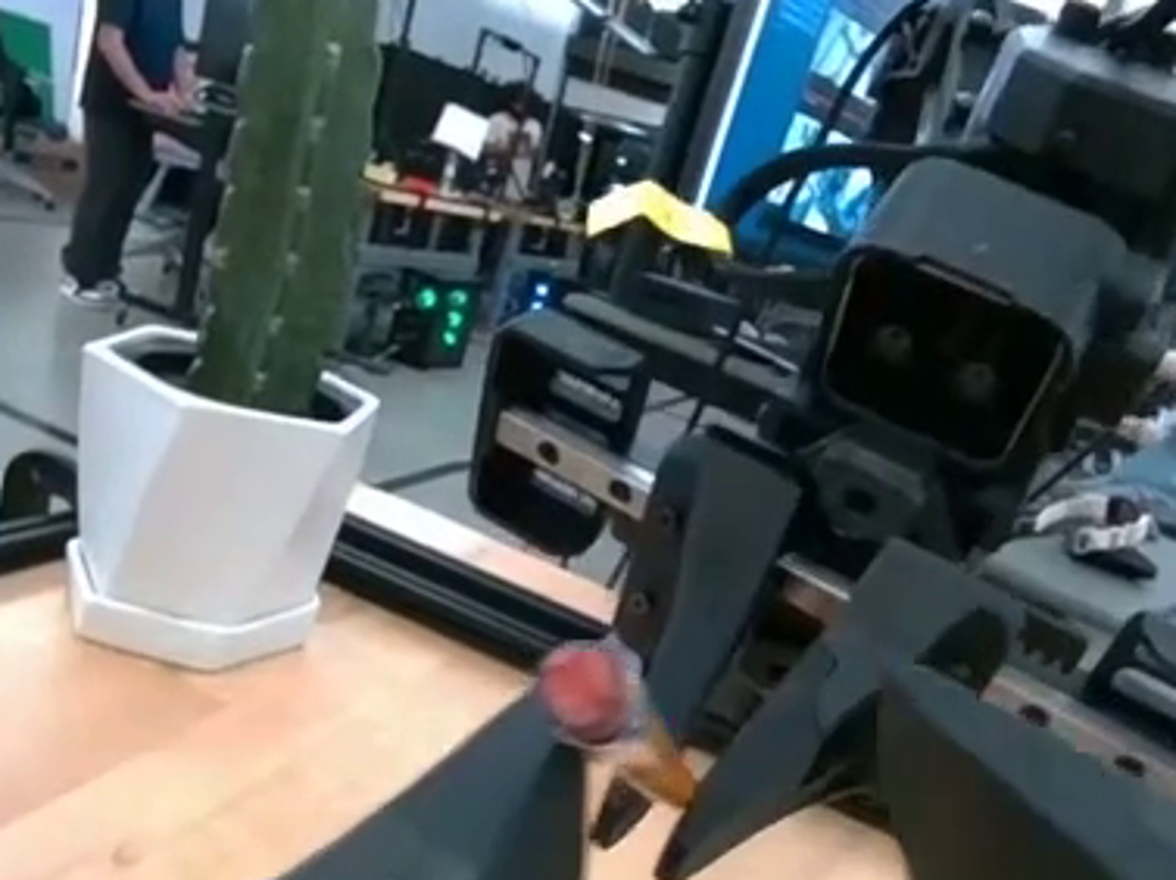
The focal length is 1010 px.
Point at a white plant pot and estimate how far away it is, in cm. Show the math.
Position in the image: (213, 482)
Endpoints: (79, 468), (333, 543)
Size in the image = √((333 − 79)² + (543 − 468)²) = 265 px
Physical size ≈ 12.6 cm
Depth = focal length × physical size ÷ size in the image = 1010 × 12.6 ÷ 265 = 48.0 cm
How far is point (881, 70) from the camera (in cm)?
50.8
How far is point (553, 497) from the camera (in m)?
0.260
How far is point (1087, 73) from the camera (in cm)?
22.2
